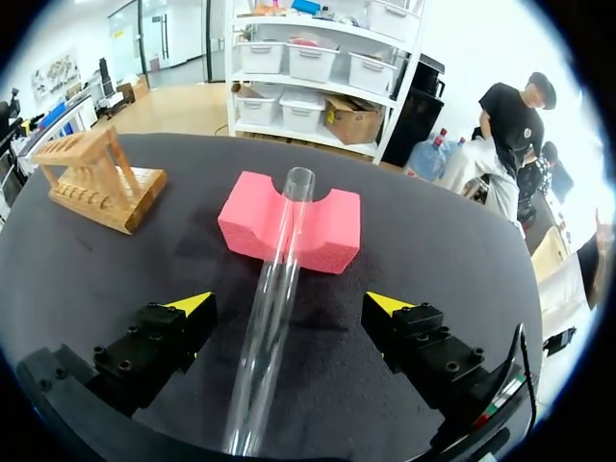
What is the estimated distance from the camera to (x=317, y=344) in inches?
4.21

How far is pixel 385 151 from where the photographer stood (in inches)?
57.63

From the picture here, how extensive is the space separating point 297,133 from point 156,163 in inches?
52.20

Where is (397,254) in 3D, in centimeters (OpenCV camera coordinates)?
(8.3, 2.5, 15.1)

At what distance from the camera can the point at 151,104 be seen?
2.104 m

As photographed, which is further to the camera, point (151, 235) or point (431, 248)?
point (431, 248)

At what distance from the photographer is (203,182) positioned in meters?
0.175

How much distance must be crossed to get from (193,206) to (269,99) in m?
1.337

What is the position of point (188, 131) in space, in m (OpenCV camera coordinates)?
(-1.036, -0.896, 1.625)

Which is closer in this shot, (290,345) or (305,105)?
(290,345)

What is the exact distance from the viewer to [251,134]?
150.9cm

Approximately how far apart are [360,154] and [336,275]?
162.3cm

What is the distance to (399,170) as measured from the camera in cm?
150.9

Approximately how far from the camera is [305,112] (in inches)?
47.64

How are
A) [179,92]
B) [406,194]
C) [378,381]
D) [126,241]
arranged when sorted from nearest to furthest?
[378,381] < [126,241] < [406,194] < [179,92]

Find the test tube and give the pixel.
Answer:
[275,288]

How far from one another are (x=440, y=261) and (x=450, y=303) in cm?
4.2

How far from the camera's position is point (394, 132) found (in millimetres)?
1311
